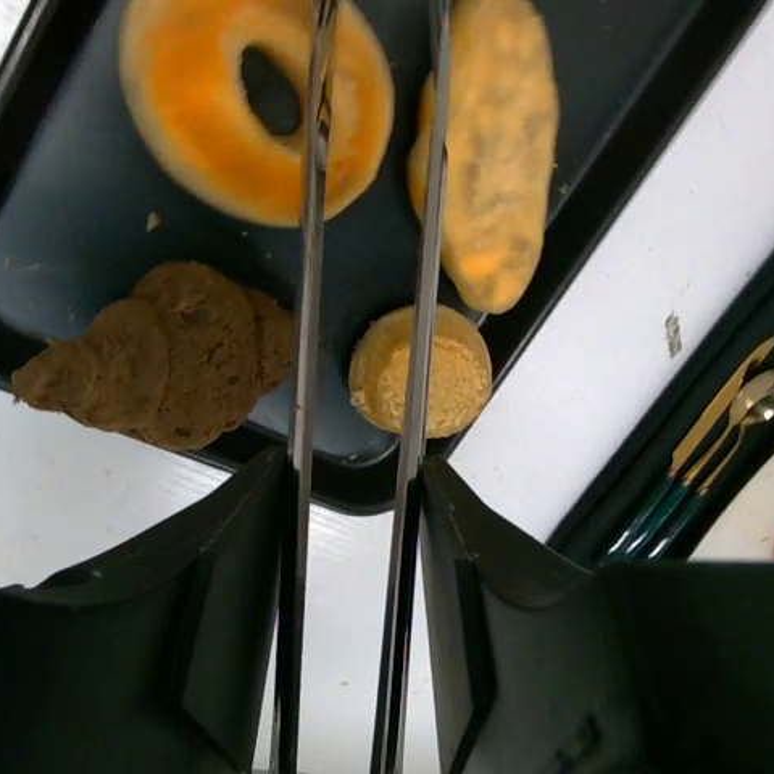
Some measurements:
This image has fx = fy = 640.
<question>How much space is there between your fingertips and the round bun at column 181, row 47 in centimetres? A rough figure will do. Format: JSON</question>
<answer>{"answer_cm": 14}</answer>
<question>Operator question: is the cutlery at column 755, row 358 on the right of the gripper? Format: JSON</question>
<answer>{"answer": true}</answer>
